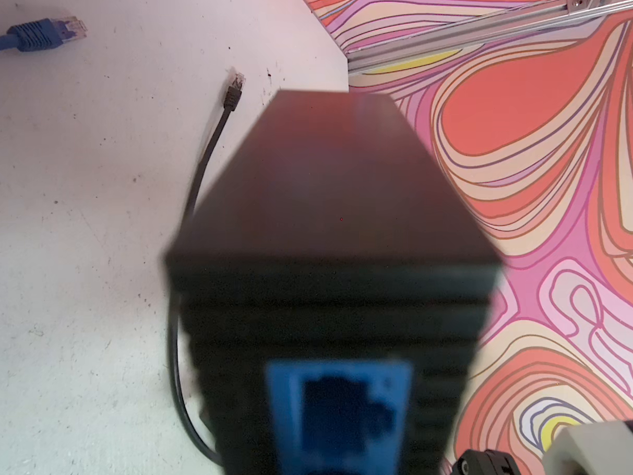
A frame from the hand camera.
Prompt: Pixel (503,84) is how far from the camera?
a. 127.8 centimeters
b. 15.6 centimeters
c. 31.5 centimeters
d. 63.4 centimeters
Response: d

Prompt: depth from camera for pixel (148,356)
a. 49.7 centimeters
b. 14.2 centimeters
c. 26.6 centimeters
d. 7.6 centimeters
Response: c

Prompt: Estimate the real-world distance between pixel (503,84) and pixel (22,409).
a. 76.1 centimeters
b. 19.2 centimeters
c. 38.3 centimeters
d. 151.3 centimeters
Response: a

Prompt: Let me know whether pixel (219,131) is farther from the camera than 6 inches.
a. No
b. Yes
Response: b

